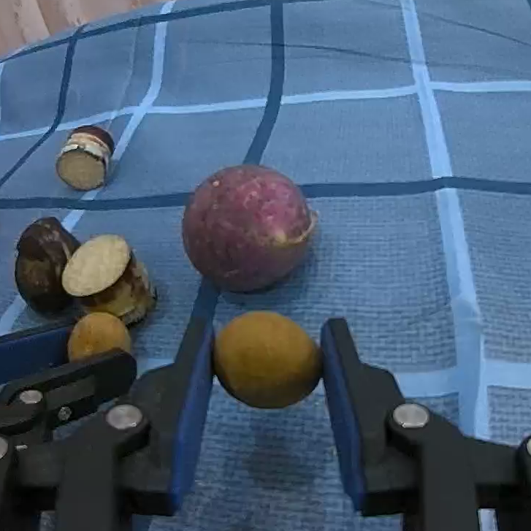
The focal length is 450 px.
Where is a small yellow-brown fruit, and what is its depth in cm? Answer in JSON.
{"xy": [266, 361], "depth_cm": 10.7}
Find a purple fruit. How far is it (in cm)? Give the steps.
Location: (250, 223)
Edges: (192, 262), (300, 191)
Size in pixels = √((300 − 192)² + (262 − 191)²) = 129 px
True size ≈ 4.9 cm
Depth = focal length × true size ÷ size in pixels = 450 × 4.9 ÷ 129 = 17.1 cm
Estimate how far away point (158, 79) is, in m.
0.353
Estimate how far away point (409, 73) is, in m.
0.291
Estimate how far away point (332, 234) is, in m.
0.199
